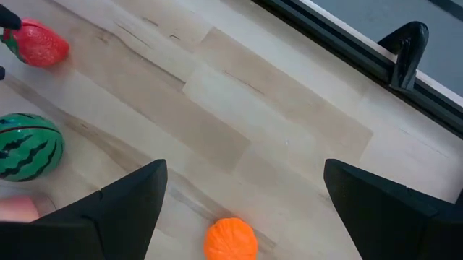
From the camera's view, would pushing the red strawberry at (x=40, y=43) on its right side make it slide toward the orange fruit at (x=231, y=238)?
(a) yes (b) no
(b)
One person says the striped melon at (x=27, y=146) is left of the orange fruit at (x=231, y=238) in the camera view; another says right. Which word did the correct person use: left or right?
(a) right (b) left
(b)
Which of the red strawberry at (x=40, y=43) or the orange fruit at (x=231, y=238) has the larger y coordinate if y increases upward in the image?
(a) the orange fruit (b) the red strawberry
(b)
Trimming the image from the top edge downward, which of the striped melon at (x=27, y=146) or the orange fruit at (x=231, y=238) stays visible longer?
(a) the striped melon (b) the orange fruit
(b)
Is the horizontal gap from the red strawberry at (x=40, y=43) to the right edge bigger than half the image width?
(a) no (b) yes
(b)
